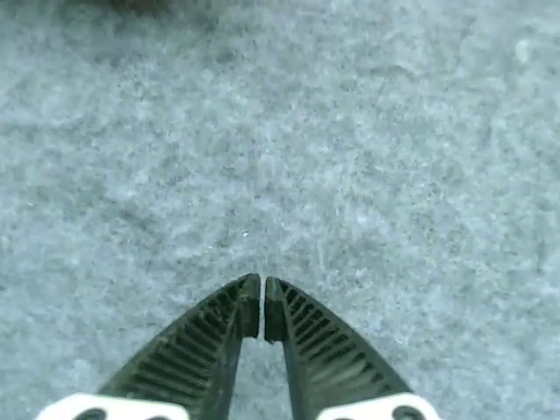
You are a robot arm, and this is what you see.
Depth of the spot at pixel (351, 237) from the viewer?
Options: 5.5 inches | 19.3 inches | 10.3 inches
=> 5.5 inches
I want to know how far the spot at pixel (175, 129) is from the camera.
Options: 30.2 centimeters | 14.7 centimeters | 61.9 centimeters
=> 14.7 centimeters
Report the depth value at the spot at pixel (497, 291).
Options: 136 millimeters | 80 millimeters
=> 136 millimeters
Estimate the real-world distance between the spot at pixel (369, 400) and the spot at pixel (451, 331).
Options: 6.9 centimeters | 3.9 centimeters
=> 6.9 centimeters
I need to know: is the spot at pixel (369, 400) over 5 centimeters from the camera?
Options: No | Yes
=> Yes
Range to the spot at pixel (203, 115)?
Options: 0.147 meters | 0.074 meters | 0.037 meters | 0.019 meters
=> 0.147 meters
